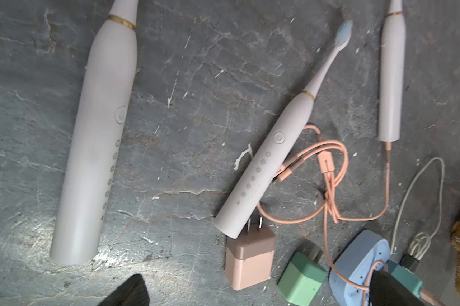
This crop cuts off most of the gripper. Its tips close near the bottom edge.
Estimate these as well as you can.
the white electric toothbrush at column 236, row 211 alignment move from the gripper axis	left by 2.0 centimetres and down by 4.2 centimetres
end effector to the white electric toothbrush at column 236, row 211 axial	9.6 centimetres
